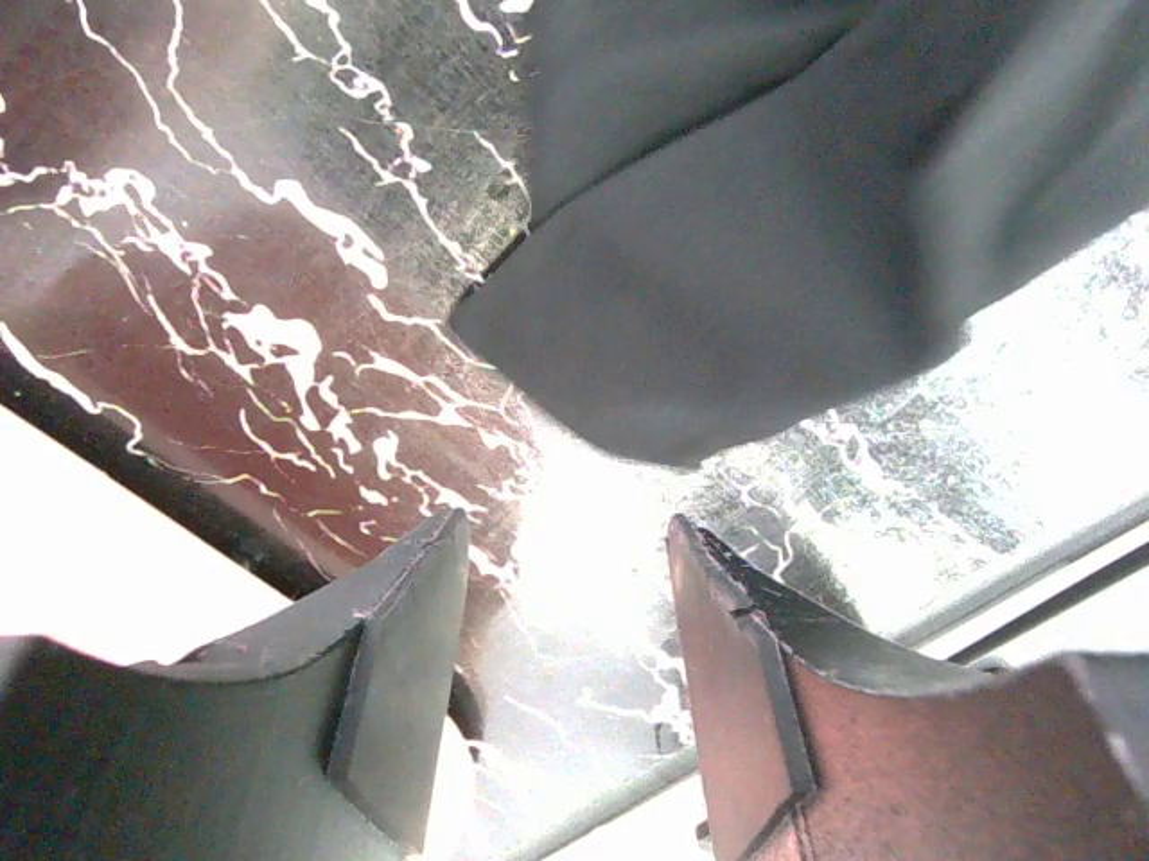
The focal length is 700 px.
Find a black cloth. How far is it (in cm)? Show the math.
Location: (783, 192)
Edges: (530, 232), (1101, 232)
Apparent size = 1101 - 530 = 571 px
Real size: about 20.6 cm
Depth = focal length * real size / apparent size = 700 * 20.6 / 571 = 25.3 cm
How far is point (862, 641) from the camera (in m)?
0.081
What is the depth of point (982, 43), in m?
0.225
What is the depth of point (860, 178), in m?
0.246
